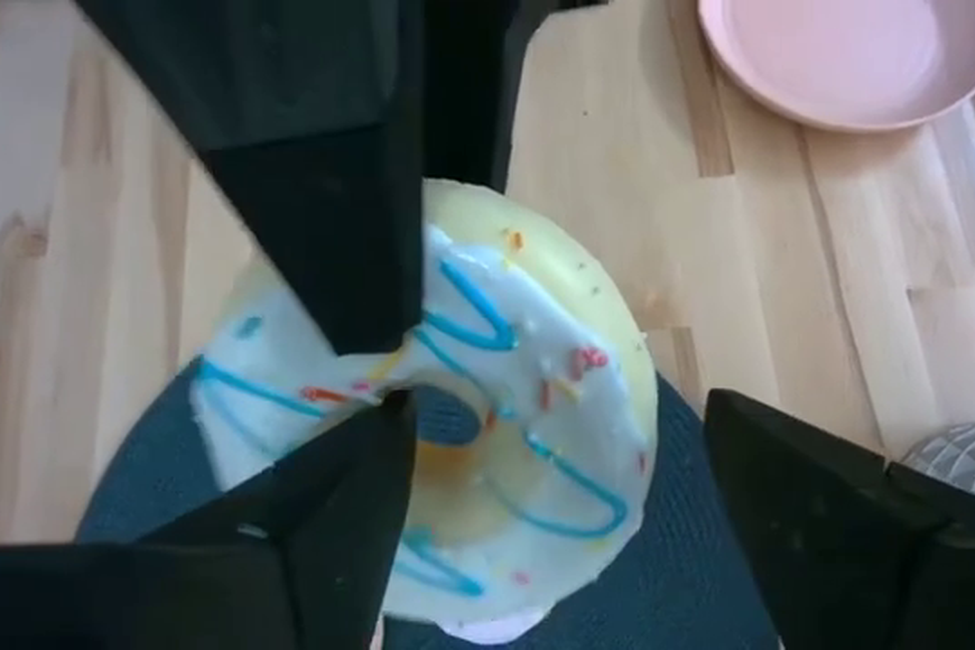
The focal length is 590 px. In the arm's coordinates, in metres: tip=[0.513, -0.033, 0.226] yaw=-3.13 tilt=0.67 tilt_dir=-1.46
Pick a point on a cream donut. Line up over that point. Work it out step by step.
Cream donut: at (528, 497)
Going straight down, the gripper lands at: (574, 421)
Offset right in the image ≈ -0.008 m
Offset up in the image ≈ -0.014 m
Image right, in the arm's axes = (cos(yaw), sin(yaw)) = (cos(-3.13), sin(-3.13)) = (-1.000, -0.012)
Image up, in the arm's axes = (-sin(yaw), cos(yaw)) = (0.012, -1.000)
Move = offset right × image right + offset up × image up = -0.008 × (-1.000, -0.012) + (-0.014) × (0.012, -1.000) = (0.008, 0.014) m
Goal = tip + move = (0.513, -0.033) + (0.008, 0.014) = (0.521, -0.019) m
Length of the move = √(0.008² + 0.014²) = 0.016 m
Already lined up (within 0.02 m)? 0.016 < 0.02, so yes
